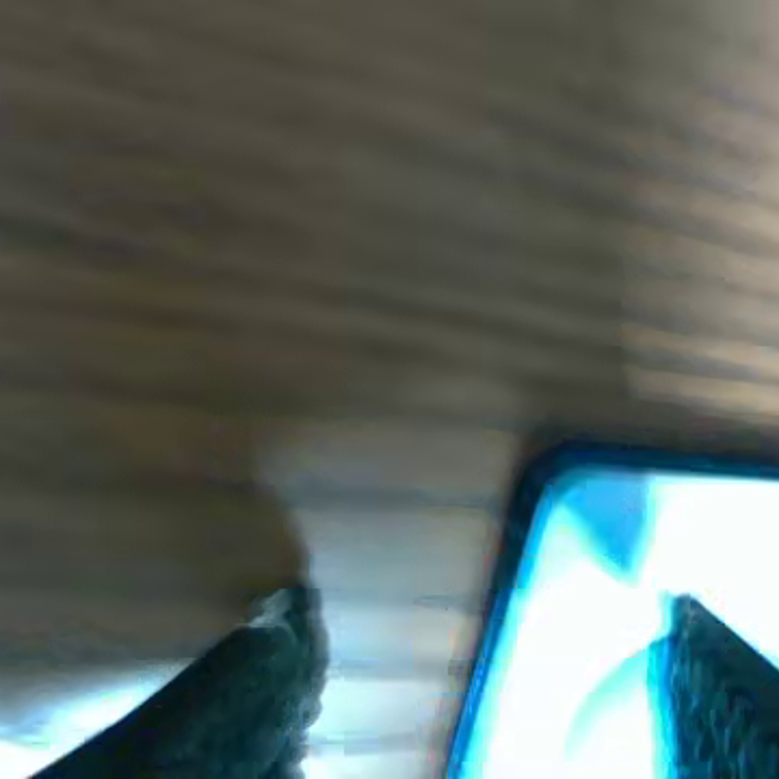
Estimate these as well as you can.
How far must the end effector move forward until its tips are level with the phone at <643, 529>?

0.016 m

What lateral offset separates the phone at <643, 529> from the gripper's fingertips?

0.025 m right

